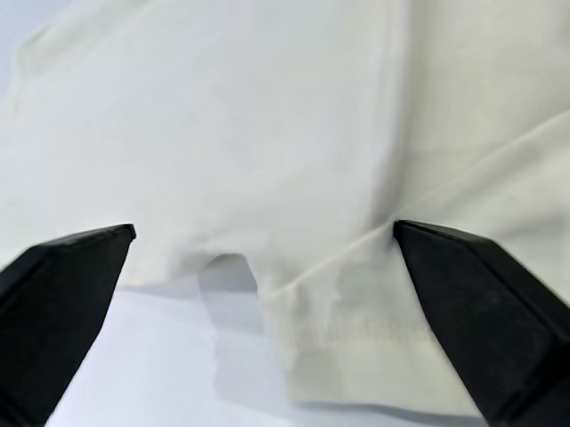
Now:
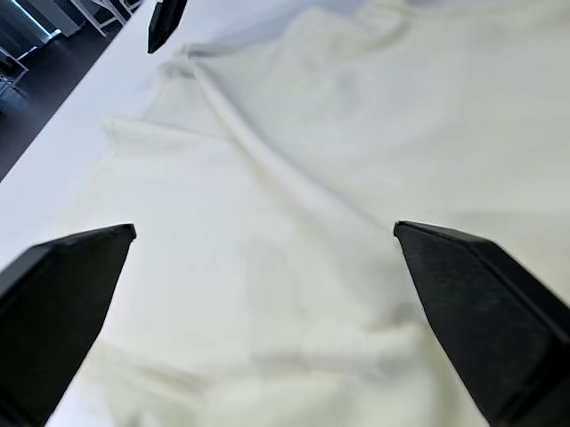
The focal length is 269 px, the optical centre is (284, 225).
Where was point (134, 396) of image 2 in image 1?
hidden
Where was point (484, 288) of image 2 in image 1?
on the gripper
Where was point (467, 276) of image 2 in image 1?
on the gripper
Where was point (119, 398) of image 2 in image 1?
hidden
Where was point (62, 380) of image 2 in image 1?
on the gripper
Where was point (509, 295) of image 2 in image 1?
on the gripper
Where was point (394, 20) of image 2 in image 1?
out of view
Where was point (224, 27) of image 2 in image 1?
out of view
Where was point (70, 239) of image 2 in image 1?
on the gripper
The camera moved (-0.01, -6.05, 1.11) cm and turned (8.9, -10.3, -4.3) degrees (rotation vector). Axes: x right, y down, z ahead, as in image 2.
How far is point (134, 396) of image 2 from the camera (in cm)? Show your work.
Match in image 1: hidden, so can't triangulate
Depth ~ 14.4 cm
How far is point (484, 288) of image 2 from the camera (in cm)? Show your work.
Match in image 1: it moves with the camera, so can't triangulate
Depth ~ 5.9 cm
